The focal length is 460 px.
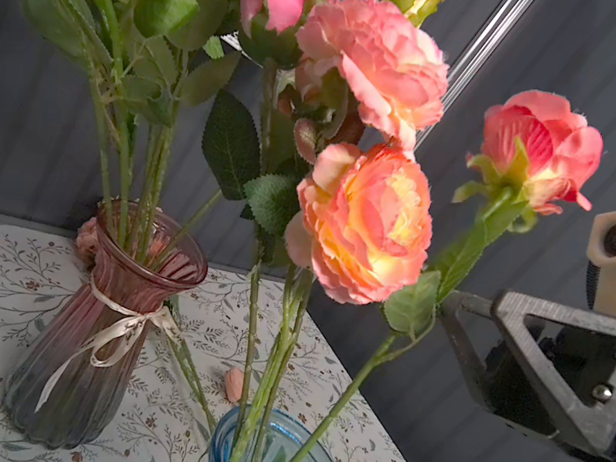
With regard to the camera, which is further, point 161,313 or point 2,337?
point 2,337

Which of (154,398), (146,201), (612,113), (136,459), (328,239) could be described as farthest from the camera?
(612,113)

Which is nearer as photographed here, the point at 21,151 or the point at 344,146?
the point at 344,146

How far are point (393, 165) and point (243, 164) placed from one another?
0.095 meters

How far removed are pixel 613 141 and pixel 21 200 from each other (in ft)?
2.961

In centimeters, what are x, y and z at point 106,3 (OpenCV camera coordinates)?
(-11.1, -11.4, 26.2)

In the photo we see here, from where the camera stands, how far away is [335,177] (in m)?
0.216

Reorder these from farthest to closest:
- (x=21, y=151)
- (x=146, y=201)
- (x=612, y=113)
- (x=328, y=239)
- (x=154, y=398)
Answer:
(x=612, y=113), (x=21, y=151), (x=154, y=398), (x=146, y=201), (x=328, y=239)

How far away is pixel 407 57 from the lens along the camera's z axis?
20.3cm

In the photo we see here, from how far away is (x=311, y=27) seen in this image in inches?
8.19

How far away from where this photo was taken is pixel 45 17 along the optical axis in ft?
0.949

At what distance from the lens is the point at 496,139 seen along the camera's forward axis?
11.69 inches

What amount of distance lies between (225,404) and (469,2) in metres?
0.762

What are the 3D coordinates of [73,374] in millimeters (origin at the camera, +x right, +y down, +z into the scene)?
(-201, 115, 380)

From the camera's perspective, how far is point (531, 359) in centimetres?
22.7

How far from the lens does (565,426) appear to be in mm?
224

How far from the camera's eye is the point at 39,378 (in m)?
0.385

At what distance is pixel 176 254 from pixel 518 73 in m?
0.753

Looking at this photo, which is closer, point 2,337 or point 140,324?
point 140,324

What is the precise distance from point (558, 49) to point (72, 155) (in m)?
0.815

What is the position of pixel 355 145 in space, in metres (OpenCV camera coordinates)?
(0.022, -0.037, 0.227)

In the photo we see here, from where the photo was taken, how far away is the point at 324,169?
21.4 centimetres

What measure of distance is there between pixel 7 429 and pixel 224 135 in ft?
1.117
